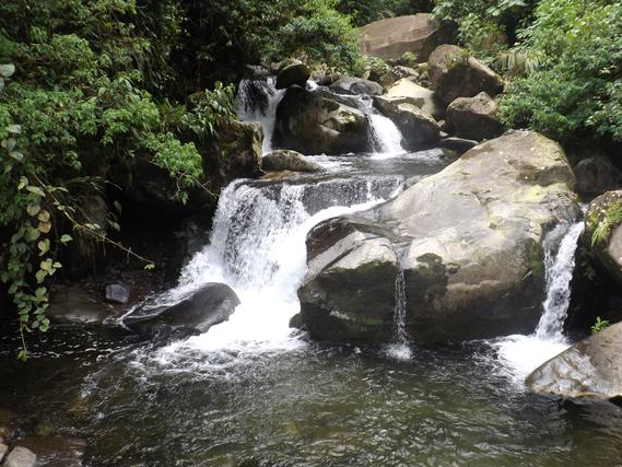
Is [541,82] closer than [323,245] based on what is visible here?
No

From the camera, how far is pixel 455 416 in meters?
5.41

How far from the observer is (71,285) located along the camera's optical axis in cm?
799

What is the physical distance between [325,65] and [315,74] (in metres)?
3.98

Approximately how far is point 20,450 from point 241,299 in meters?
4.31

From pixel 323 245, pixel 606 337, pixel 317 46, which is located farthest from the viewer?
pixel 317 46

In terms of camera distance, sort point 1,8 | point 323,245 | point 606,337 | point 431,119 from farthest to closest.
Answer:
1. point 431,119
2. point 323,245
3. point 606,337
4. point 1,8

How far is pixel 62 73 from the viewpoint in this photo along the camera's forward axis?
542 cm

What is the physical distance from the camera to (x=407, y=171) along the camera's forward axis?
37.5 ft

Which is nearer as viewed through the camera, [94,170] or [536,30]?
[94,170]

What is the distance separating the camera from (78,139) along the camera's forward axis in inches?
233

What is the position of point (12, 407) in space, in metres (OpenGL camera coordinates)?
(-3.14, -1.83, -5.36)

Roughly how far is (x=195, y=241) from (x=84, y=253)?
208cm

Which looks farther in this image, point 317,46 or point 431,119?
point 431,119

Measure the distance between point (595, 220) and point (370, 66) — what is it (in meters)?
11.8

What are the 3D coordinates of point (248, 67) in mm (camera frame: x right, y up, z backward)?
(-1596, 4229, -13285)

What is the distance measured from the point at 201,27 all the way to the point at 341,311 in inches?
266

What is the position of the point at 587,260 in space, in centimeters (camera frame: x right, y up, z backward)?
(373, -37, -714)

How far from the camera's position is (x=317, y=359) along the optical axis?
21.8 ft

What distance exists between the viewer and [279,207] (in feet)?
30.2

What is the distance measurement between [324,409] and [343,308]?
5.62 feet

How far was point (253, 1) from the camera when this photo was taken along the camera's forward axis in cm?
1054

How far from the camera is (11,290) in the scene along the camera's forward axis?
15.1ft
